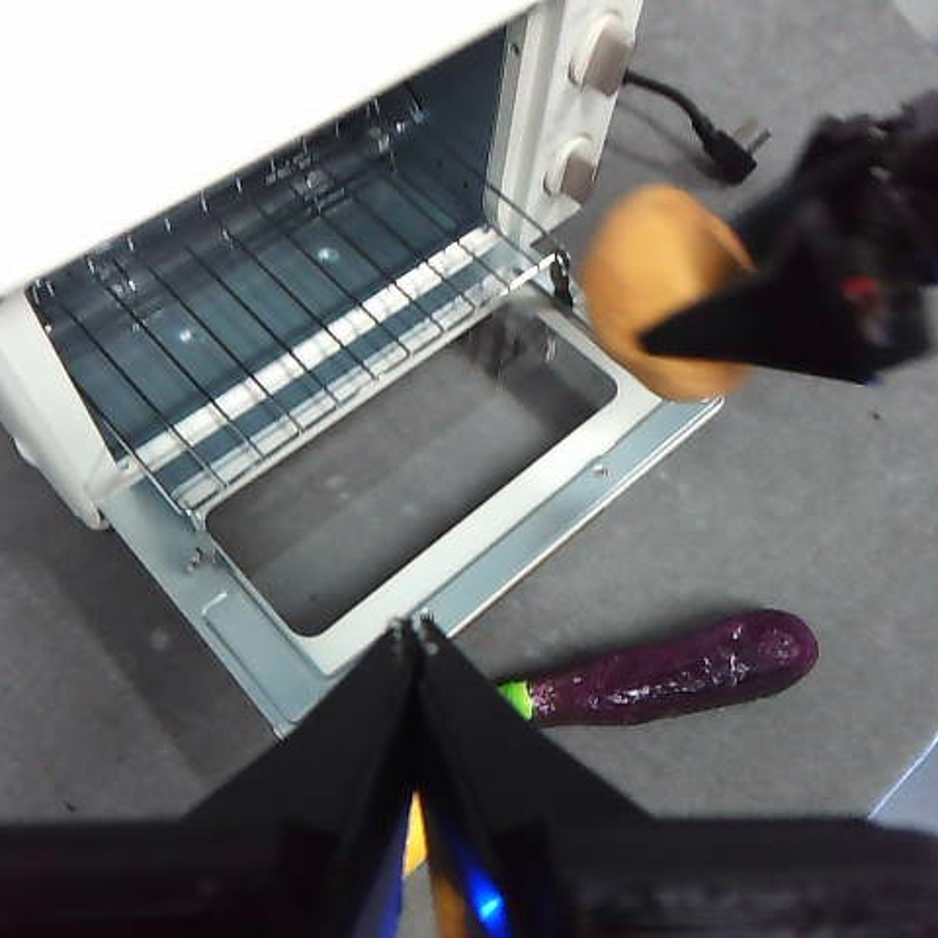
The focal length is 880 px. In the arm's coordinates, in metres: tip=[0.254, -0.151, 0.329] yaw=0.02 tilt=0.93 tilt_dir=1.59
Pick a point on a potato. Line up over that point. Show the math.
Potato: pixel (665, 284)
Going straight down, the gripper lands at: (419, 933)
Gap right in the image ≈ 0.093 m
Gap up in the image ≈ 0.197 m
Image right, in the arm's axes = (cos(yaw), sin(yaw)) = (cos(0.02), sin(0.02)) = (1.000, 0.020)
Image up, in the arm's axes = (-sin(yaw), cos(yaw)) = (-0.020, 1.000)
Move = gap right * image right + gap up * image up = 0.093 * (1.000, 0.020) + 0.197 * (-0.020, 1.000) = (0.089, 0.199) m
Target = tip + move = (0.254, -0.151) + (0.089, 0.199) = (0.343, 0.048) m
Distance to move = sqrt(0.089^2 + 0.199^2) = 0.218 m
Lined up before moving (within 0.02 m)? 0.218 >= 0.02, so no
